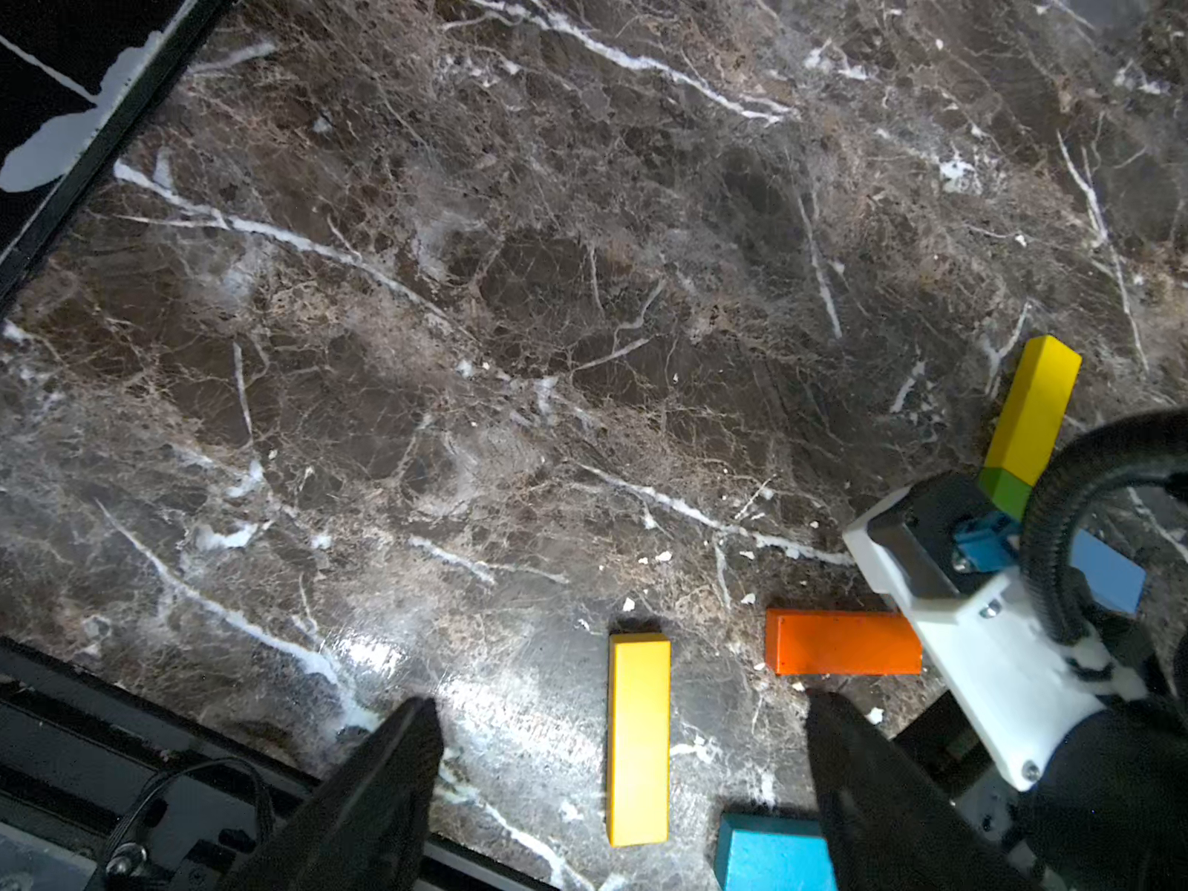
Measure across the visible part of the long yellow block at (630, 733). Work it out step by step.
Actual span ≈ 3.3 cm
Edges: (606, 733), (670, 733)
Span in pixels = 670 - 606 = 64 px
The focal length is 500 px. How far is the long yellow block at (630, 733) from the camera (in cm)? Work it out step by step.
Depth = focal length * actual span / span in pixels = 500 * 3.3 / 64 = 25.8 cm
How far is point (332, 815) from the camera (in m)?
0.066
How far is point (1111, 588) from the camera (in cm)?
31.0
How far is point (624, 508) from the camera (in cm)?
27.2
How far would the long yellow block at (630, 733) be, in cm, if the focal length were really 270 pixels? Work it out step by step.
Depth = focal length * actual span / span in pixels = 270 * 3.3 / 64 = 13.9 cm
